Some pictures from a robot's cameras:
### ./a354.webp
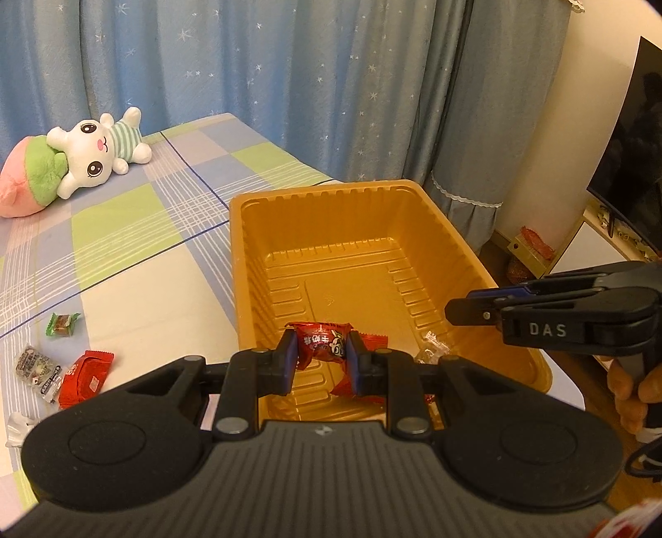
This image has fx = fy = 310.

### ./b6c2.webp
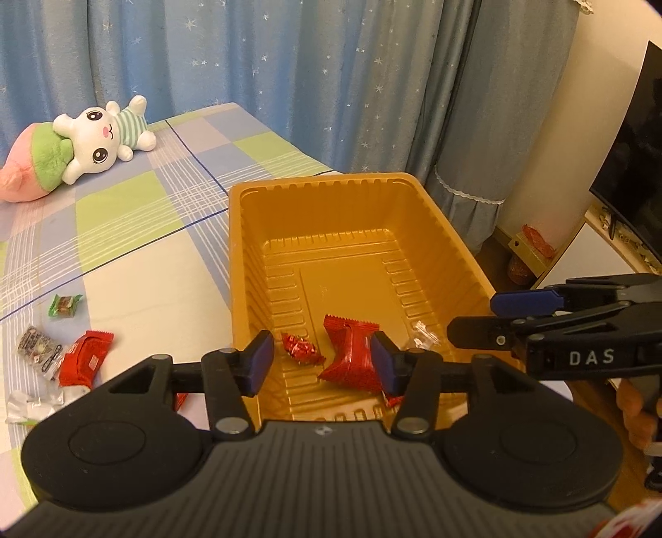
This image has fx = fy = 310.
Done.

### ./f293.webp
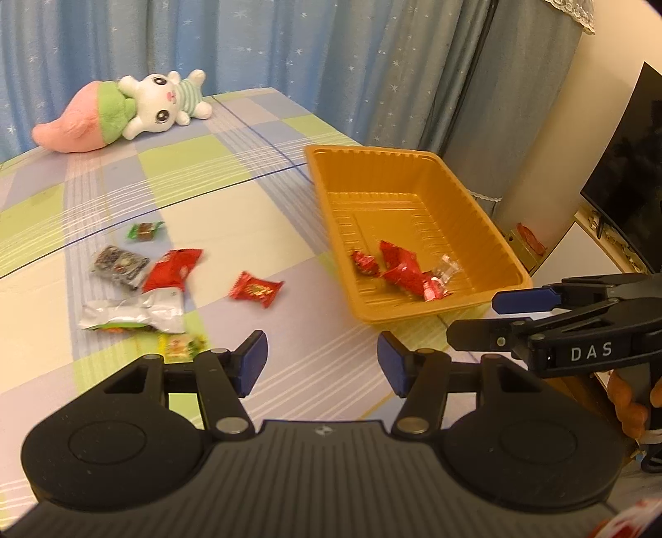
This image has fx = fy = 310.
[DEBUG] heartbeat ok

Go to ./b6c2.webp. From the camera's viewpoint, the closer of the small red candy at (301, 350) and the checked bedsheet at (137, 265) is the small red candy.
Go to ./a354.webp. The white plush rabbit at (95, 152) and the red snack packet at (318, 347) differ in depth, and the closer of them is the red snack packet.
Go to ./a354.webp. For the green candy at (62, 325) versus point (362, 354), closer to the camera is point (362, 354).
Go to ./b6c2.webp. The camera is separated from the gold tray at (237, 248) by 25.1 cm.
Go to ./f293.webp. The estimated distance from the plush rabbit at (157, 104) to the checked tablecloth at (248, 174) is 25.3 cm.
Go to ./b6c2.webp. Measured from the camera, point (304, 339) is 27.1 cm away.
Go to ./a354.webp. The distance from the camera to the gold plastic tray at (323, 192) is 32.0 cm.
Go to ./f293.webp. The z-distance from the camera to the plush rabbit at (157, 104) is 46.1 cm.
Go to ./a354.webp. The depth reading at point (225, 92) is 68.2 cm.
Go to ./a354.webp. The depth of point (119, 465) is 4.1 cm.
